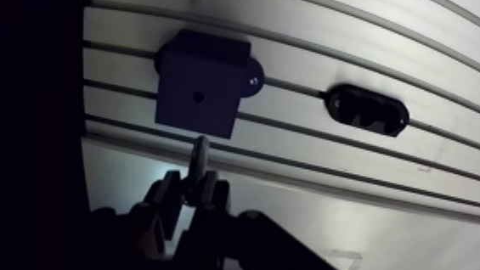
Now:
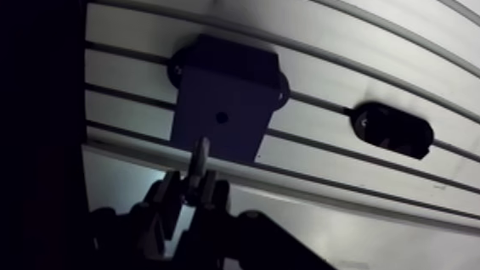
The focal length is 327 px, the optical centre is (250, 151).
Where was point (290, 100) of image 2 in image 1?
[265, 86]
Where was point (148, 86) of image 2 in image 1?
[139, 79]
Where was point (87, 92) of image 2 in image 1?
[85, 87]
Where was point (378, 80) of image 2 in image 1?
[348, 63]
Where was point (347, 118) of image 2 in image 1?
[322, 101]
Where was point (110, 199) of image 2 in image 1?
[109, 193]
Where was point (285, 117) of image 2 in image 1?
[263, 103]
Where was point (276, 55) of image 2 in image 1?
[249, 44]
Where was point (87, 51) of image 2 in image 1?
[84, 49]
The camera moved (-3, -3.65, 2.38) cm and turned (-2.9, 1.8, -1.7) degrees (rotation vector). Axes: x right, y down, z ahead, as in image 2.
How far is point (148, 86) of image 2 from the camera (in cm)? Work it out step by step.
Same point in image 1: (139, 79)
Lens distortion: too large to triangulate
Estimated depth: about 31.7 cm
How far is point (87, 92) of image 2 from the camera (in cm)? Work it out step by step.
Same point in image 1: (85, 87)
Lens distortion: too large to triangulate
Estimated depth: about 32.1 cm
